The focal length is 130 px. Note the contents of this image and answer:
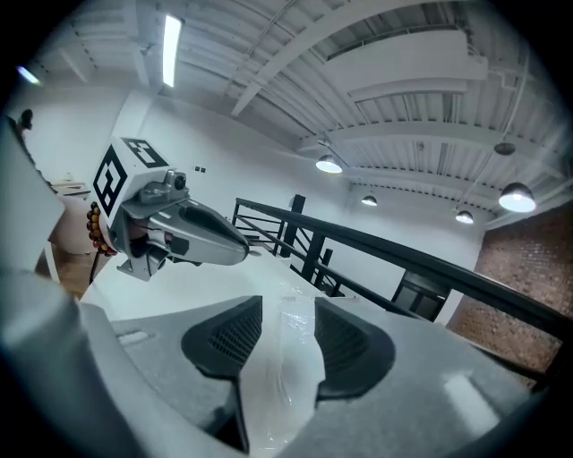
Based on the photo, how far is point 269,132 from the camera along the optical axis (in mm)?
3037

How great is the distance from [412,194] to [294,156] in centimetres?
469.0

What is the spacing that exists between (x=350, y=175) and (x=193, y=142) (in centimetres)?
481.8

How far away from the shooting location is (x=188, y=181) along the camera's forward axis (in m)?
2.41

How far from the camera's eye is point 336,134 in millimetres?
2616

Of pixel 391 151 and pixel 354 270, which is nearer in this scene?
pixel 391 151

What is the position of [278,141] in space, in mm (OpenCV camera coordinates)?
(-245, -2394, 3265)

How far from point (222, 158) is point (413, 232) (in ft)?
21.44

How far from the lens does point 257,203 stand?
134.9cm

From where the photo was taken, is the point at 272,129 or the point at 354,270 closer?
the point at 272,129

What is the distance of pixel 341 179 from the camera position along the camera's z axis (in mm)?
5247

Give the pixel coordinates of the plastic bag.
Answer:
(291, 344)

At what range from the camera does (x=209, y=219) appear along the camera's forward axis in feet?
0.53

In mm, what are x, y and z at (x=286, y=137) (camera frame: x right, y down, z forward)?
(-54, -2596, 3333)

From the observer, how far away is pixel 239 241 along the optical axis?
0.15m

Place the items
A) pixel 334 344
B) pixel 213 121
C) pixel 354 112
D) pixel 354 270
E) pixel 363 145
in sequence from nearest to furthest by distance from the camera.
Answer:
1. pixel 334 344
2. pixel 354 112
3. pixel 213 121
4. pixel 363 145
5. pixel 354 270

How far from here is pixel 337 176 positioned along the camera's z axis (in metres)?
5.04

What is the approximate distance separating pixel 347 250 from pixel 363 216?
5.612ft
